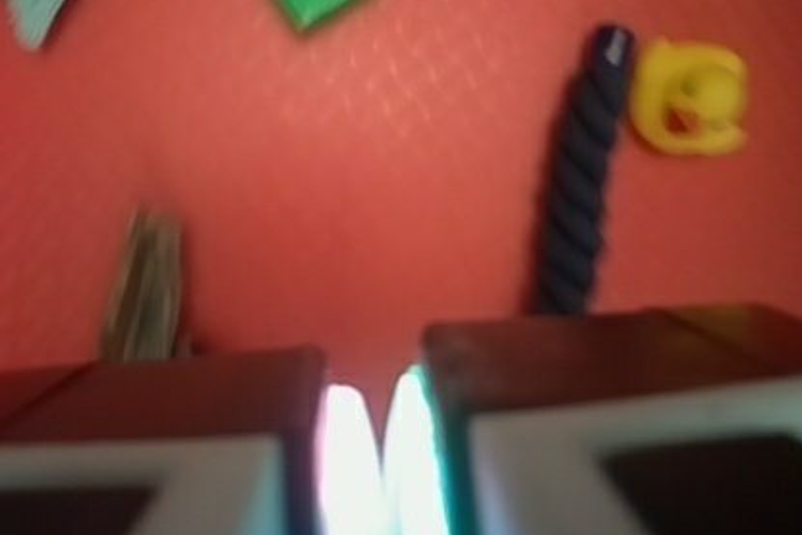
Quick check: width of the yellow rubber duck at [690, 85]?
Options: 1.1 centimeters | 5.3 centimeters | 1.8 centimeters | 3.1 centimeters
3.1 centimeters
